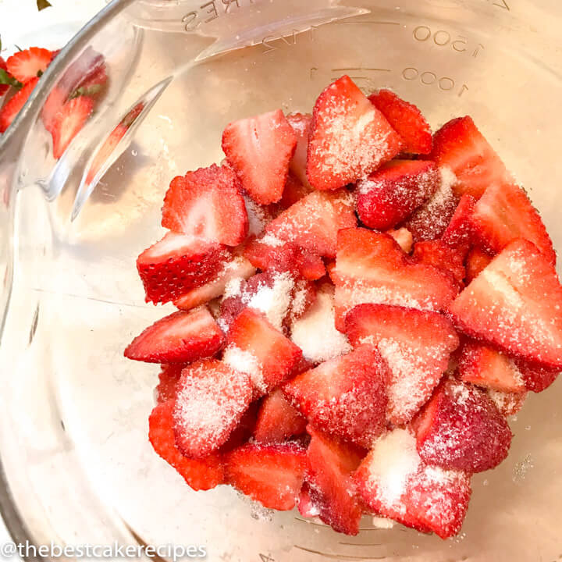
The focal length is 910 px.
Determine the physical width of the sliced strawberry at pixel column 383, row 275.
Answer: 1.2 in.
